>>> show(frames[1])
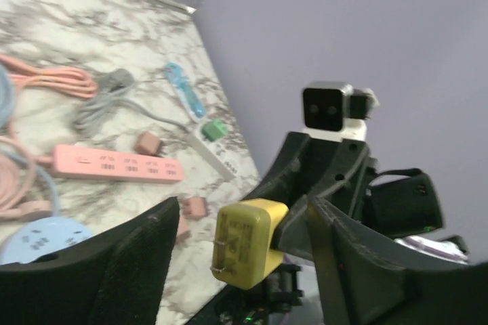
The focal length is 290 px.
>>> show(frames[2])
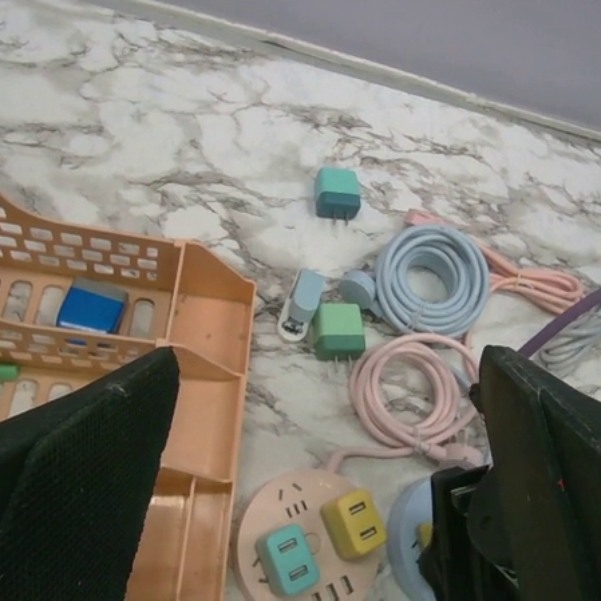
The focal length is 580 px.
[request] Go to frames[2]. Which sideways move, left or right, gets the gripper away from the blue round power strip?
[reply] left
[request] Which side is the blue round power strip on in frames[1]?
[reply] left
